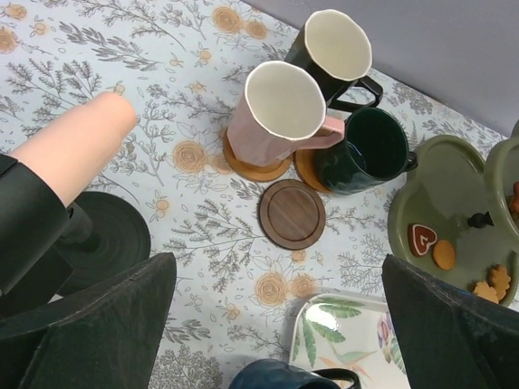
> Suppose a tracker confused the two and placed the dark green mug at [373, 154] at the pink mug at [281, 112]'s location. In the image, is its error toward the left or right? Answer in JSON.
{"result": "left"}
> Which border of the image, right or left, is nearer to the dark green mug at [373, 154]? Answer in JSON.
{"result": "right"}
